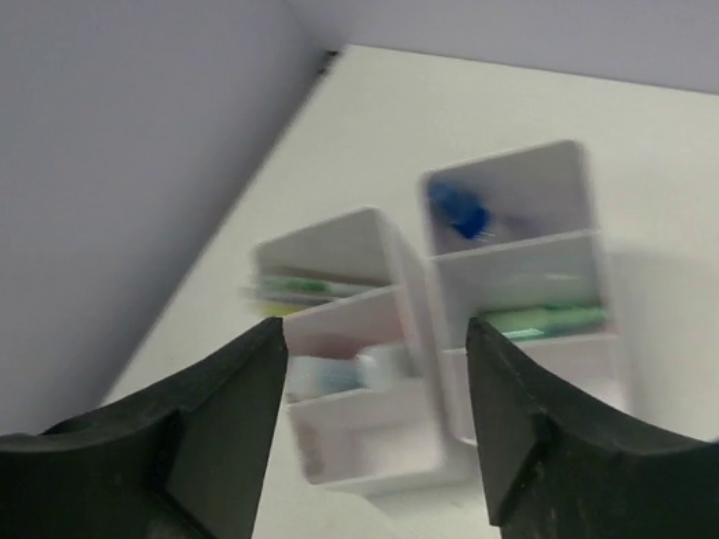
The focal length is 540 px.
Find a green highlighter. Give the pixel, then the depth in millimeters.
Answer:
(541, 319), 347 millimeters

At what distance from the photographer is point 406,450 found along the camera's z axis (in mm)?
384

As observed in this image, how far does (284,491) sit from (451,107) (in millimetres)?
369

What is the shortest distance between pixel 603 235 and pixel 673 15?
0.16 m

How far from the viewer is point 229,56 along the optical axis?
58.4 cm

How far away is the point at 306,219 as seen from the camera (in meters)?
0.54

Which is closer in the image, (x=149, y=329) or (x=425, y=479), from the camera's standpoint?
(x=425, y=479)

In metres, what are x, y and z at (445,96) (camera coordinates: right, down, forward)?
(0.085, -0.170, 0.520)

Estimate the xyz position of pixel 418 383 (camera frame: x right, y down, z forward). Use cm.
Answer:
(3.4, 6.5, 30.8)

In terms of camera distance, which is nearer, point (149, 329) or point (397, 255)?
point (397, 255)

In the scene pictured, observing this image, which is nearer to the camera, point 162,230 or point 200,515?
point 200,515

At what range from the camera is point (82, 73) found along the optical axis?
489 mm

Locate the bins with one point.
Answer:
(397, 467)

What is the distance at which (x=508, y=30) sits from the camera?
0.46m

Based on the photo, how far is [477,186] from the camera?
1.039ft

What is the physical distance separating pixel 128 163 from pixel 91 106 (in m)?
0.06

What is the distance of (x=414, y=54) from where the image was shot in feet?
1.86

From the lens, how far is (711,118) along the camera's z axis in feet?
1.25

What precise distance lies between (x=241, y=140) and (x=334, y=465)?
40.2 centimetres
